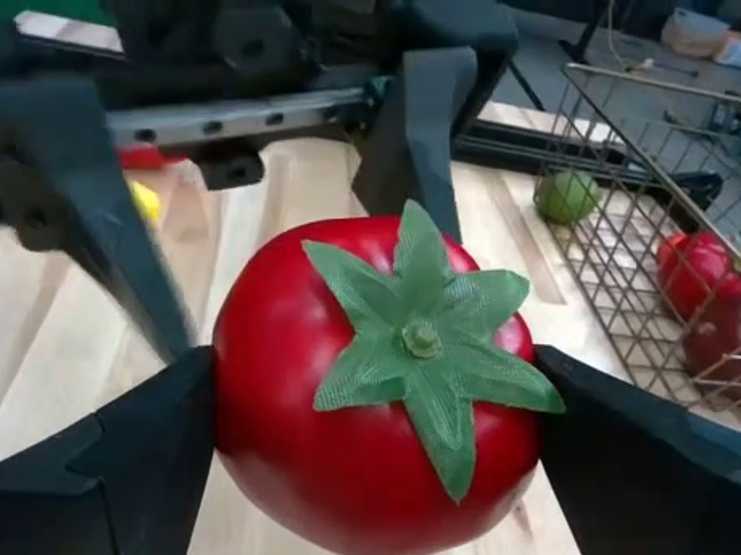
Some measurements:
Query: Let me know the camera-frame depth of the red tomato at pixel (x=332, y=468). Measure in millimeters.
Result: 82 mm
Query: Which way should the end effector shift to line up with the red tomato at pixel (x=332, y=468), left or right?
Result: left
